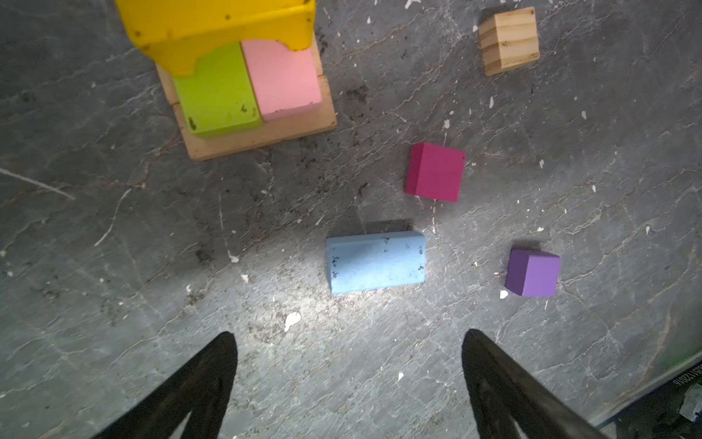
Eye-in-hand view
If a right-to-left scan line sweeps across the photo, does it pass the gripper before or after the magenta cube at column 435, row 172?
after

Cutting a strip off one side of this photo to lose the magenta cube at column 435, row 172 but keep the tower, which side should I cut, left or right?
right

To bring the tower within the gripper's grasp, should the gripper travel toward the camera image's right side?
no

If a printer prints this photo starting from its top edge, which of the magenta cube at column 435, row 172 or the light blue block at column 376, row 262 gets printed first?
the magenta cube

